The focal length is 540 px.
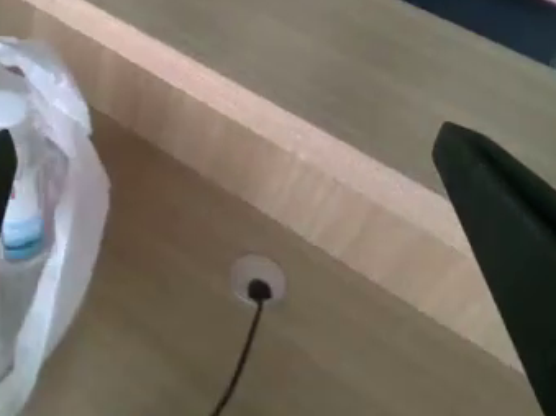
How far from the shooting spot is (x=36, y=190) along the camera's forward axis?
41.4 cm

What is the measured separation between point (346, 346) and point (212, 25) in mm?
341

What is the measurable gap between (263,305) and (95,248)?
0.592 ft

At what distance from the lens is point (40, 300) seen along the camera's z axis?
1.272 feet

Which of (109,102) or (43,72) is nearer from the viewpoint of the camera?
(43,72)

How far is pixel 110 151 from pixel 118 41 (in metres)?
0.298

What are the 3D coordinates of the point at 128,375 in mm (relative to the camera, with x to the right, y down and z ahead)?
(-129, 145, 459)

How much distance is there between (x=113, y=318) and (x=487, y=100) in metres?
0.354

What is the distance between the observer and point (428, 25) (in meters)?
0.430

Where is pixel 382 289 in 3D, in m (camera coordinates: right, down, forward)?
(0.108, 0.085, 0.609)

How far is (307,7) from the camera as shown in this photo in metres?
0.405

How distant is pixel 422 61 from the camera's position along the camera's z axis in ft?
1.298

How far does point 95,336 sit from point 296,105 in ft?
0.959

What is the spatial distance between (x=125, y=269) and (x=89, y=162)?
0.124 meters

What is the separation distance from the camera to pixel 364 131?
1.049ft

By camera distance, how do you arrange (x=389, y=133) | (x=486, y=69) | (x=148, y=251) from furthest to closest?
(x=148, y=251)
(x=486, y=69)
(x=389, y=133)

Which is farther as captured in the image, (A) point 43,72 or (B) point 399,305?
(B) point 399,305

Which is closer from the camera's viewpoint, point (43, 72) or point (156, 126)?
point (43, 72)

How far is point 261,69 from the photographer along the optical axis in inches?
13.09

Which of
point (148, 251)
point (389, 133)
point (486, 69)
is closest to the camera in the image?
point (389, 133)

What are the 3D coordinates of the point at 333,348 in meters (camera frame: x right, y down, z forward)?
(0.050, 0.134, 0.544)

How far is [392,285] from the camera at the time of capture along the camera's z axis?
609 mm

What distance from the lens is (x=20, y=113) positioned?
1.184 ft
